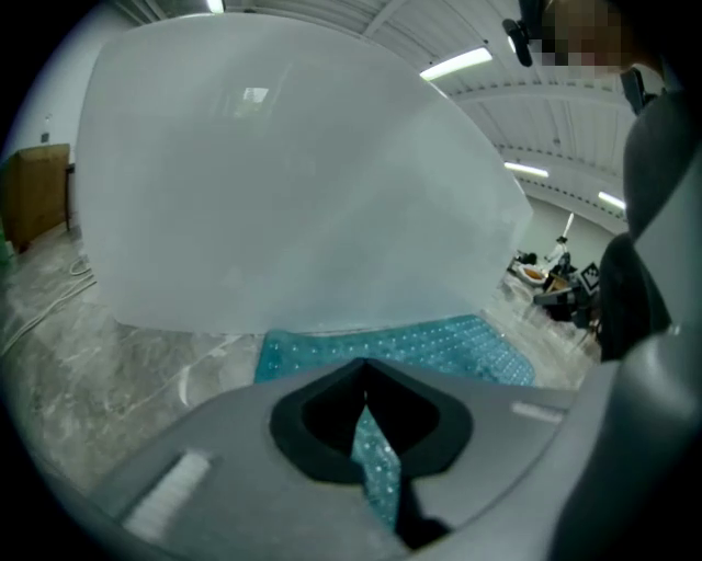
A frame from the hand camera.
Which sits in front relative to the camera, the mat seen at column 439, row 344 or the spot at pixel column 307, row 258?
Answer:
the spot at pixel column 307, row 258
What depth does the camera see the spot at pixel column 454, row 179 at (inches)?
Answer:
about 14.7 in
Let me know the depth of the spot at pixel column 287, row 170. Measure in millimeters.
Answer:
about 251 mm
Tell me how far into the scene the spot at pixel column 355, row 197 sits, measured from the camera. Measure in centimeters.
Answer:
about 31.9 cm
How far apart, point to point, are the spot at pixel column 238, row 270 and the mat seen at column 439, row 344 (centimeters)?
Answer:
about 62.5 cm
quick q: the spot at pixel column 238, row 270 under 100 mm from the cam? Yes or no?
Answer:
no
